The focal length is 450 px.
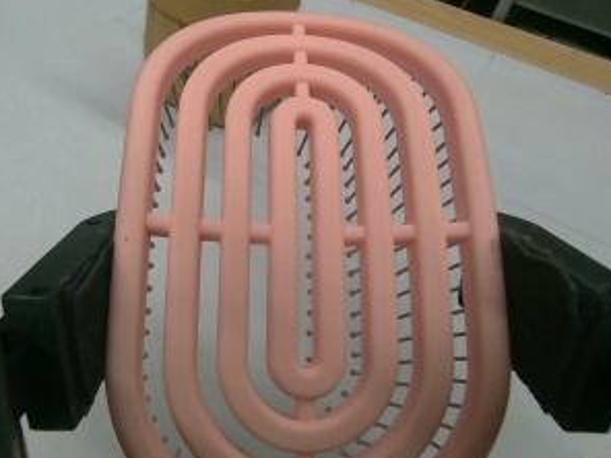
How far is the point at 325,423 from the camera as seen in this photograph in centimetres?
7.6

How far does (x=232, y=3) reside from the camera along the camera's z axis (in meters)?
0.194

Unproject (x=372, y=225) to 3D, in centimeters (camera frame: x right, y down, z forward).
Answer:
(1.2, -0.1, 8.4)

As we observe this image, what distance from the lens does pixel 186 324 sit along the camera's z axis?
2.94 inches

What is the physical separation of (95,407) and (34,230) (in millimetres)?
89

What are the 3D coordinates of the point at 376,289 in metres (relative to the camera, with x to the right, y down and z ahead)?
(0.012, 0.011, 0.081)

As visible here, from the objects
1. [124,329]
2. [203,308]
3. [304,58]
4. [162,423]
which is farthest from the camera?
[203,308]

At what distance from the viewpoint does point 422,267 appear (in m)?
0.081

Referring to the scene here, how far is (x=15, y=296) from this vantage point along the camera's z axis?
6.0cm

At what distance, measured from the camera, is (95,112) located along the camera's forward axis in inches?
9.66

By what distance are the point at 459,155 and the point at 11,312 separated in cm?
8.1

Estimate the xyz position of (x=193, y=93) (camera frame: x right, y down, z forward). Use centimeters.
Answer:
(-2.2, -2.7, 8.7)

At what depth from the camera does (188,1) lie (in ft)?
0.648

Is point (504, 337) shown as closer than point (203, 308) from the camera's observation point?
Yes

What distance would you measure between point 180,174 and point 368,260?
0.038 metres

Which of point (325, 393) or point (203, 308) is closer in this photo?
point (325, 393)

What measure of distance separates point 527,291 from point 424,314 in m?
0.017

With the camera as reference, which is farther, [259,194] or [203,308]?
[259,194]

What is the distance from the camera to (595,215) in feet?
0.817

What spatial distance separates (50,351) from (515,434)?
167 mm

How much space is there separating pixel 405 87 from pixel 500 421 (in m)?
0.064

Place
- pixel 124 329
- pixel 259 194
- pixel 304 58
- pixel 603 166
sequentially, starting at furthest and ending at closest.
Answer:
pixel 603 166 > pixel 259 194 > pixel 304 58 > pixel 124 329

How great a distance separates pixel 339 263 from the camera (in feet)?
0.269
